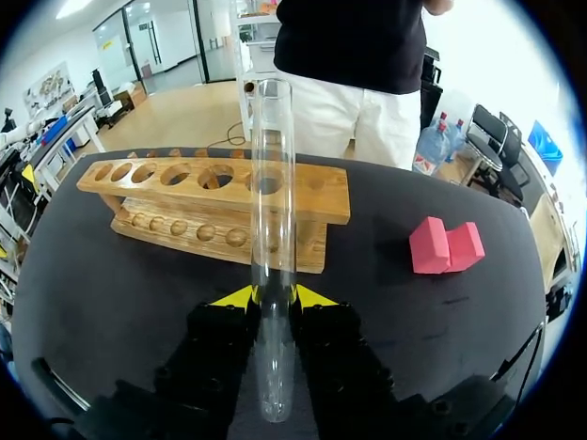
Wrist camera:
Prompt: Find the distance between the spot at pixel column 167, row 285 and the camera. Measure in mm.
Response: The spot at pixel column 167, row 285 sits about 148mm away.

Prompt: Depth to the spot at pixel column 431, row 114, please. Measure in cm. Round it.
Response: Looks like 116cm.

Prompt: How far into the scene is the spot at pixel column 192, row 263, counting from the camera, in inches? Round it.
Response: Approximately 6in.

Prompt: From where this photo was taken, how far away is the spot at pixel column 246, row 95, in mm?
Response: The spot at pixel column 246, row 95 sits about 1151mm away.

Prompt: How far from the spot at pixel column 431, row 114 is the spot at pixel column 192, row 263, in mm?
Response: Around 1812mm, point to point.

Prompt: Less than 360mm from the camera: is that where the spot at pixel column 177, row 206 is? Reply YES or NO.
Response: YES

